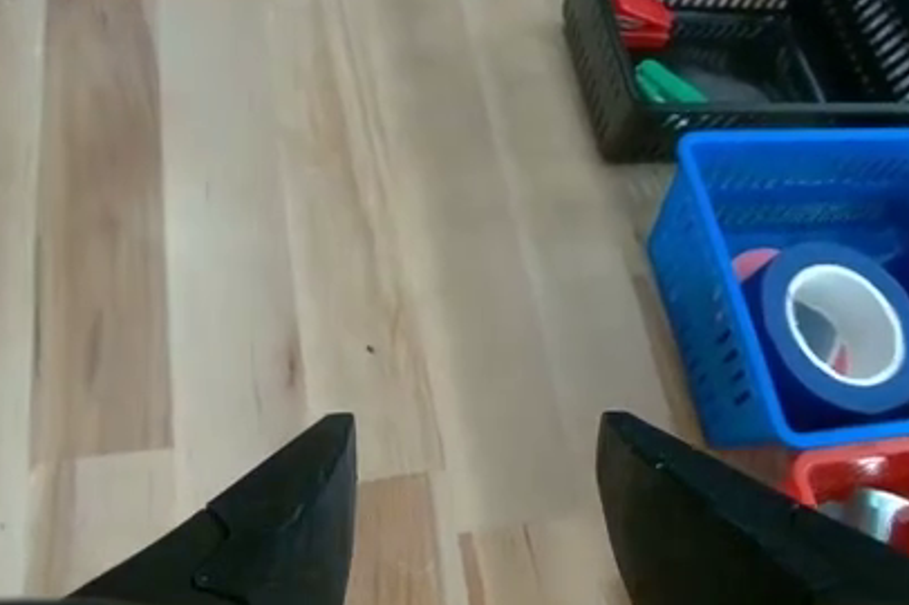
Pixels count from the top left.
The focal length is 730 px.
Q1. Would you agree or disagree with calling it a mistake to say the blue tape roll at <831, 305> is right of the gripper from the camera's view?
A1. disagree

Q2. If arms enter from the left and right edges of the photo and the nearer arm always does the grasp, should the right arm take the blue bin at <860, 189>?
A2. yes

